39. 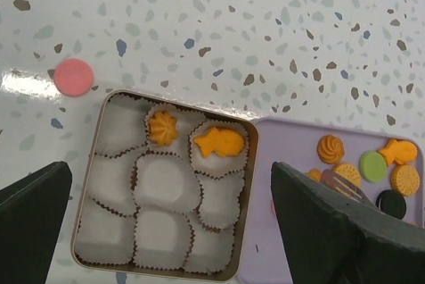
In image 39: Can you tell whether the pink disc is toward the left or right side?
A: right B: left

B

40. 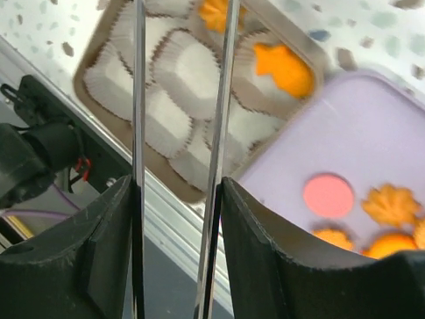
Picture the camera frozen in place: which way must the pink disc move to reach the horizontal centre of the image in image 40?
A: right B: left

B

